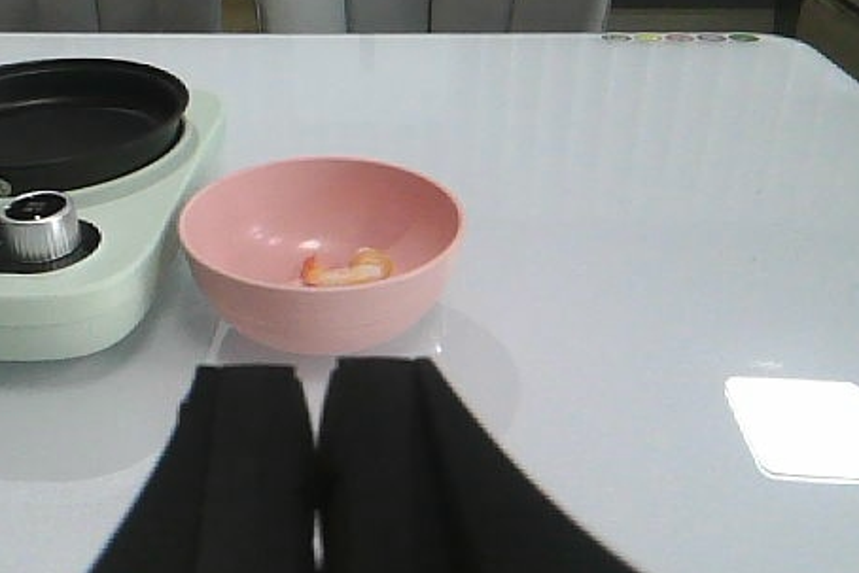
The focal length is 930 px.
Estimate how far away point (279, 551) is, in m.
0.078
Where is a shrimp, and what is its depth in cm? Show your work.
Pixel: (371, 265)
Edge pixels: (301, 275), (392, 261)
Size in the image = √((392 − 301)² + (275 − 261)²) = 92 px
Actual size ≈ 4.6 cm
Distance from the camera = focal length × actual size / size in the image = 930 × 4.6 / 92 = 46.5 cm
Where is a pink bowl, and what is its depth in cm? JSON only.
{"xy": [250, 227], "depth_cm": 47.1}
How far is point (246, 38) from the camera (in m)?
0.898
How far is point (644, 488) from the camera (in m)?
0.351
